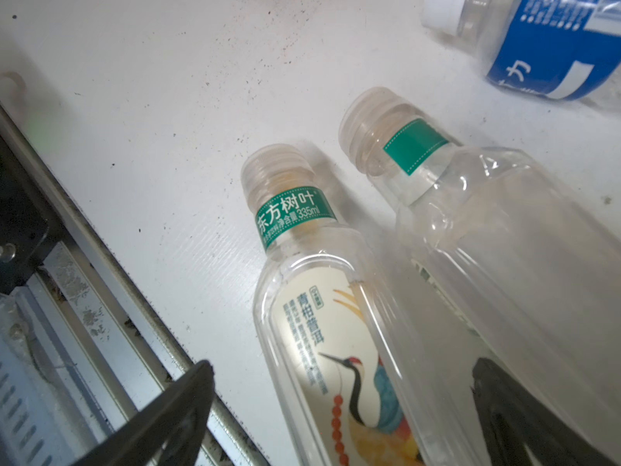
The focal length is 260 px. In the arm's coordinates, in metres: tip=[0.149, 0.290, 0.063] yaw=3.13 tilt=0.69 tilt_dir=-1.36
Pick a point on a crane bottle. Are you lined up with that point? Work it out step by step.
Crane bottle: pixel (317, 314)
Where the gripper would land, going straight down: (341, 375)
Error right in the image ≈ -0.008 m
Error up in the image ≈ 0.020 m
Image right, in the arm's axes = (cos(yaw), sin(yaw)) = (cos(3.13), sin(3.13)) = (-1.000, 0.012)
Image up, in the arm's axes = (-sin(yaw), cos(yaw)) = (-0.012, -1.000)
Move = error right * image right + error up * image up = -0.008 * (-1.000, 0.012) + 0.020 * (-0.012, -1.000) = (0.008, -0.020) m
Goal = tip + move = (0.149, 0.290) + (0.008, -0.020) = (0.157, 0.270) m
Length of the move = sqrt(0.008^2 + (-0.020)^2) = 0.022 m
Lined up (within 0.02 m)? 0.022 >= 0.02, so no
